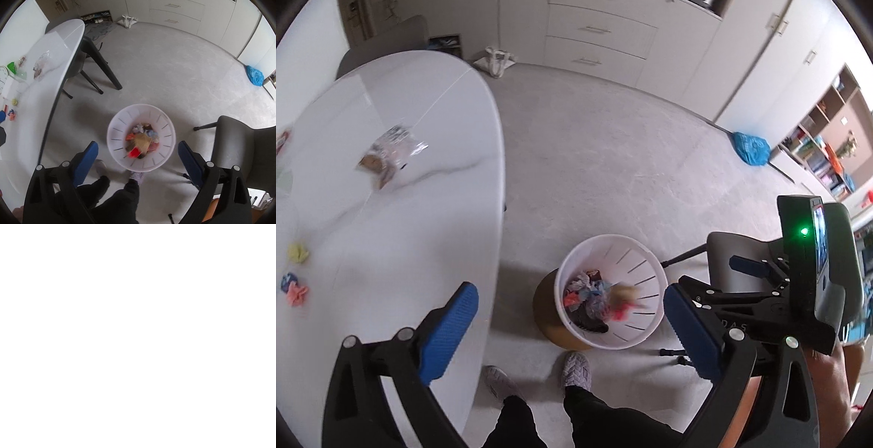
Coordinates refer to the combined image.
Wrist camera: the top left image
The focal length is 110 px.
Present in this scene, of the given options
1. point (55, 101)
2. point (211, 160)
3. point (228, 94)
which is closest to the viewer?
point (55, 101)

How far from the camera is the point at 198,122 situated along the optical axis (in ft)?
2.818

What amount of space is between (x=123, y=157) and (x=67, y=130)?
0.909 m

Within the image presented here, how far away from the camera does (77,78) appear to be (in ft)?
3.817

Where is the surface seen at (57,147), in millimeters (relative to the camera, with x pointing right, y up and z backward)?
(-941, -400, -940)

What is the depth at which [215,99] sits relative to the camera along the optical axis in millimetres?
894

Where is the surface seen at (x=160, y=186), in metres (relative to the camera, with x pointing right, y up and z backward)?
(0.193, -0.627, -0.743)

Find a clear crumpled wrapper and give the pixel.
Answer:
(41, 63)

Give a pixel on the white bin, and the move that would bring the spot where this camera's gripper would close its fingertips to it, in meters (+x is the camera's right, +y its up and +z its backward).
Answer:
(119, 138), offset (-0.085, -0.076, -0.343)

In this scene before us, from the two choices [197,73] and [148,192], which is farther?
[197,73]

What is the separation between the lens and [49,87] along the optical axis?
0.702ft

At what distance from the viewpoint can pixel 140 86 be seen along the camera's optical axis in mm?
1021

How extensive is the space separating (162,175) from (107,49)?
5.381 feet

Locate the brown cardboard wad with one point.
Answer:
(142, 141)

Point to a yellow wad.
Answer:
(15, 102)

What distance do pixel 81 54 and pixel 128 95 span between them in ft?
1.891

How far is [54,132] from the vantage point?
99.5cm

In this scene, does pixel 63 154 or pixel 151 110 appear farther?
pixel 63 154

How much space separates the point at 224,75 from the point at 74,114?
188.7 cm

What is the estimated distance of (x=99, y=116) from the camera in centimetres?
97.9

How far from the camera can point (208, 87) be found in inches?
36.98
